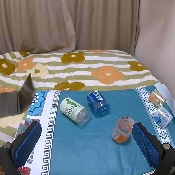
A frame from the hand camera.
Find the distance between the blue tablecloth at column 81, row 151 and the open laptop at column 16, row 100.
[1] 68.1 centimeters
[2] 246.3 centimeters
[3] 35.8 centimeters
[4] 129.5 centimeters
=> 1
Along whichever side is longest, how long is the white-green cup at column 74, row 110?
[1] 5.8 centimeters
[2] 12.1 centimeters
=> 2
I'm about to grab the white-green cup at column 74, row 110. How wide is it?
[1] 6.2 centimeters
[2] 2.9 centimeters
[3] 1.4 centimeters
=> 1
